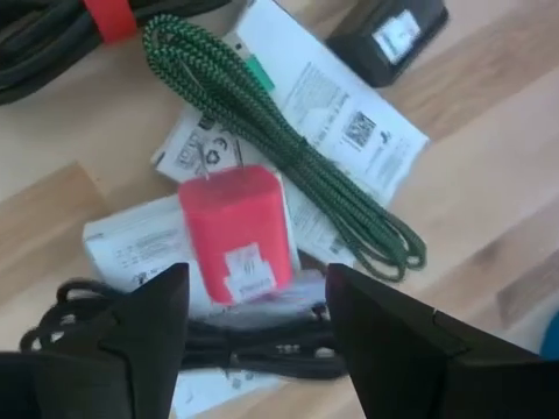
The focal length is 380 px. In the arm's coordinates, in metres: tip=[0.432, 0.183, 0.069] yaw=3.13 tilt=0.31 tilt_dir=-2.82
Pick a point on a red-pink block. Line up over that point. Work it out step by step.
Red-pink block: at (234, 234)
Where the gripper would land: (241, 255)
Offset right in the image: about -0.002 m
Offset up in the image: about 0.008 m
Image right, in the arm's axes = (cos(yaw), sin(yaw)) = (cos(3.13), sin(3.13)) = (-1.000, 0.012)
Image up, in the arm's axes = (-sin(yaw), cos(yaw)) = (-0.012, -1.000)
Move = offset right * image right + offset up * image up = -0.002 * (-1.000, 0.012) + 0.008 * (-0.012, -1.000) = (0.002, -0.008) m
New position = tip + move = (0.432, 0.183) + (0.002, -0.008) = (0.434, 0.175) m
Distance to move = sqrt(0.002^2 + (-0.008)^2) = 0.008 m
Lined up before moving (within 0.02 m)? 0.008 < 0.02, so yes
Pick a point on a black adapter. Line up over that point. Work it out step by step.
Black adapter: at (388, 34)
Where the gripper would land: (241, 255)
Offset right in the image: about 0.074 m
Offset up in the image: about 0.078 m
Image right, in the arm's axes = (cos(yaw), sin(yaw)) = (cos(3.13), sin(3.13)) = (-1.000, 0.012)
Image up, in the arm's axes = (-sin(yaw), cos(yaw)) = (-0.012, -1.000)
Move = offset right * image right + offset up * image up = 0.074 * (-1.000, 0.012) + 0.078 * (-0.012, -1.000) = (-0.075, -0.077) m
New position = tip + move = (0.432, 0.183) + (-0.075, -0.077) = (0.357, 0.106) m
Distance to move = sqrt((-0.075)^2 + (-0.077)^2) = 0.107 m
Lined up before moving (within 0.02 m)? 0.107 >= 0.02, so no
